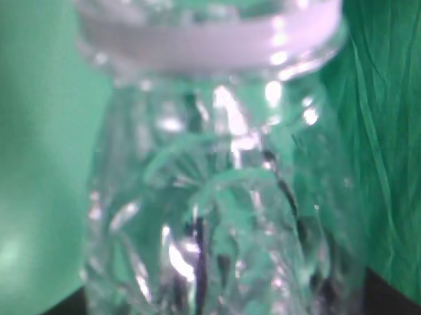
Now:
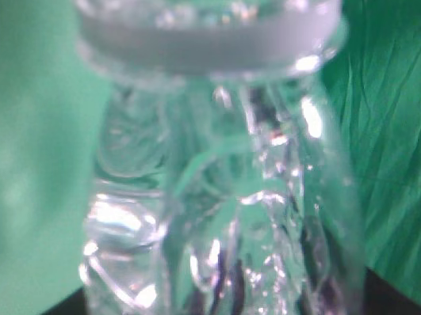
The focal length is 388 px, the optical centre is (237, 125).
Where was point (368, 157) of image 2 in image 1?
[394, 127]
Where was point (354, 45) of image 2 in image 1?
[352, 20]
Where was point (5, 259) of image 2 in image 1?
hidden
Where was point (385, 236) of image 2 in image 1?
out of view
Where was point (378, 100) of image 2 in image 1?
[390, 67]
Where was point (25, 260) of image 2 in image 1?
hidden
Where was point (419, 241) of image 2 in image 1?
out of view
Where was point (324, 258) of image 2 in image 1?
on the gripper
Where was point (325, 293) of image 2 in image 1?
on the gripper
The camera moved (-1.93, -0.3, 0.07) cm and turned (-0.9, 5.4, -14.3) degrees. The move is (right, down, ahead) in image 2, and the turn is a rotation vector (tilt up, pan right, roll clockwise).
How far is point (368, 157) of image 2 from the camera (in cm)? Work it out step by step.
Match in image 1: (394, 127)
Lens distortion: small
Without the rotation = (394, 127) rotated by (0.9, -5.4, 14.3) degrees = (349, 154)
Shift in x = 349 - 368 = -19 px
Pixels from centre = 349 - 237 = 112 px
Depth = (focal length × move right - pixels from centre × move ahead) / shift = (388 × (-1.93) - 112 × 0.07) / (-19) = (-748.84 - 7.84) / (-19) = -756.68 / (-19) = 39.8 cm
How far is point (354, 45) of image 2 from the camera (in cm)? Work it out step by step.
Match in image 1: (352, 20)
Lens distortion: small
Without the rotation = (352, 20) rotated by (0.9, -5.4, 14.3) degrees = (336, 43)
Shift in x = 336 - 354 = -18 px
Pixels from centre = 336 - 237 = 99 px
Depth = (focal length × move right - pixels from centre × move ahead) / shift = (388 × (-1.93) - 99 × 0.07) / (-18) = (-748.84 - 6.93) / (-18) = -755.77 / (-18) = 42.0 cm
